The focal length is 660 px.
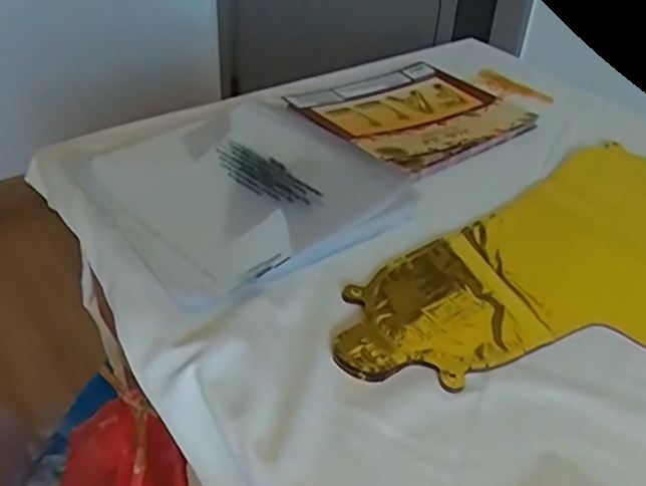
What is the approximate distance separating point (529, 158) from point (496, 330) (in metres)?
0.269

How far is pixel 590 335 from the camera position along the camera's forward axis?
444mm

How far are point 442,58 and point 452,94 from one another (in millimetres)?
185

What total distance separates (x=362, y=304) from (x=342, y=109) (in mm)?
280

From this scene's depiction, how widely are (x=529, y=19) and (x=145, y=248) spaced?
802mm

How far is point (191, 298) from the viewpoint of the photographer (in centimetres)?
45.4

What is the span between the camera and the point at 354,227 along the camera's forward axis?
0.510 metres

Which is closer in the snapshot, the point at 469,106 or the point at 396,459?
the point at 396,459

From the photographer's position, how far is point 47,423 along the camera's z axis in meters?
1.032

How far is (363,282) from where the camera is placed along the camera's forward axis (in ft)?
1.539

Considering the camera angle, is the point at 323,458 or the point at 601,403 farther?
the point at 601,403

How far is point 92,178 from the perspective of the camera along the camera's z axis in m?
0.552

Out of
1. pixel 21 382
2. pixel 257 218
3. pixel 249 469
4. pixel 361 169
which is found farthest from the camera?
pixel 21 382

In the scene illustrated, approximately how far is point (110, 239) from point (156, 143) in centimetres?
12.7

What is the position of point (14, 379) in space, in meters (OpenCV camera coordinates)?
(-0.728, 0.321, 1.564)

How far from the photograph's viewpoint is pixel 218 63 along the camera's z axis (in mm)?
2003

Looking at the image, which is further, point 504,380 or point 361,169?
point 361,169

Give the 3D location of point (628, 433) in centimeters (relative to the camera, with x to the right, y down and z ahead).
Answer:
(17.3, 10.8, 37.6)

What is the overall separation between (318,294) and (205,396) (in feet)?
0.353

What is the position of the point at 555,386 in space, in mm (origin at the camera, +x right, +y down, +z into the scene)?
(141, 87, 403)

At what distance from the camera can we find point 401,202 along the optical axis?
0.535 m

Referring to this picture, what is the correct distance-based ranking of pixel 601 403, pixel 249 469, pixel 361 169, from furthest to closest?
pixel 361 169, pixel 601 403, pixel 249 469

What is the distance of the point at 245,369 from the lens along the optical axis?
396 mm
